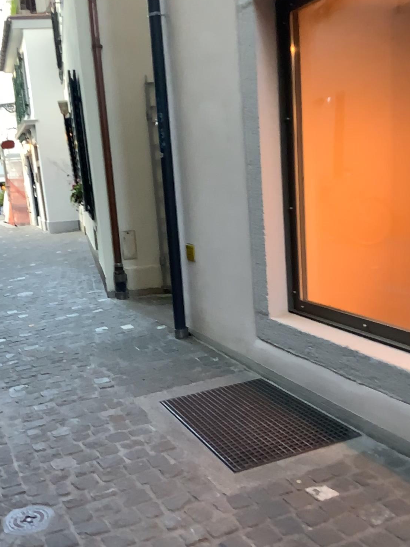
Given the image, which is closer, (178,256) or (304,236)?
(304,236)

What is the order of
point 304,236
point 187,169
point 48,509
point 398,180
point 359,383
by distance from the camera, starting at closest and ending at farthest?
point 48,509 < point 359,383 < point 304,236 < point 398,180 < point 187,169

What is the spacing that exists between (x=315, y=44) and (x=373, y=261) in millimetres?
1285

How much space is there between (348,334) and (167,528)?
4.26ft

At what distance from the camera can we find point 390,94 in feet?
11.4

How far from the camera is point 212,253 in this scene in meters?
3.95

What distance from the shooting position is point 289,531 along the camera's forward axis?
2.00m

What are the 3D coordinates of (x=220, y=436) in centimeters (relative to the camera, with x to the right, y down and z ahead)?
(7, 77, 276)

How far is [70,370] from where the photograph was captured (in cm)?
390

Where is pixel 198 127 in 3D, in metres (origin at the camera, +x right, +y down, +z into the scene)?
(-0.04, -0.95, 3.88)

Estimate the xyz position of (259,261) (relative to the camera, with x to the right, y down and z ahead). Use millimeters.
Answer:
(312, -67, 3398)

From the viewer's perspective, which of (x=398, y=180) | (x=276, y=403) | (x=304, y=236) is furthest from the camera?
(x=398, y=180)

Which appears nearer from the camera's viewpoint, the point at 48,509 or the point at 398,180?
the point at 48,509

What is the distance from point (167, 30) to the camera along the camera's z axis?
420 cm

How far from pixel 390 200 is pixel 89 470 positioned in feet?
7.65

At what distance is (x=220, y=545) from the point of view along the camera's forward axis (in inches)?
76.9

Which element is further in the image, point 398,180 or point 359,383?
point 398,180

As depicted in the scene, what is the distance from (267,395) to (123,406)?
2.63ft

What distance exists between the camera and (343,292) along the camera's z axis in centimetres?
353

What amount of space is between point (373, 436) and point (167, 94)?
2734mm

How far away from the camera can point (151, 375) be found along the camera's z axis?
371 cm

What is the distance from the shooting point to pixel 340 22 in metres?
3.26

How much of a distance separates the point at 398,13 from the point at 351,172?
92cm
